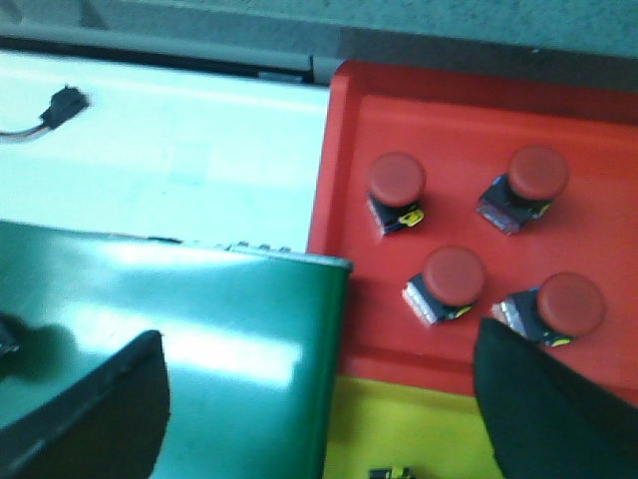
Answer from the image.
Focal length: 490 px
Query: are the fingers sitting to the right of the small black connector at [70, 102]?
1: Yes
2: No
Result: 1
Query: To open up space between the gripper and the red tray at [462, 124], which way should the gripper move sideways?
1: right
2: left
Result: 2
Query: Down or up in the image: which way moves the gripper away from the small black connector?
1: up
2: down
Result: 2
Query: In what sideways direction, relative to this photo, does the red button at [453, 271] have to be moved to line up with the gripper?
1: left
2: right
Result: 1
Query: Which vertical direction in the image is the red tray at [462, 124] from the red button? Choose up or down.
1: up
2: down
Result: 1
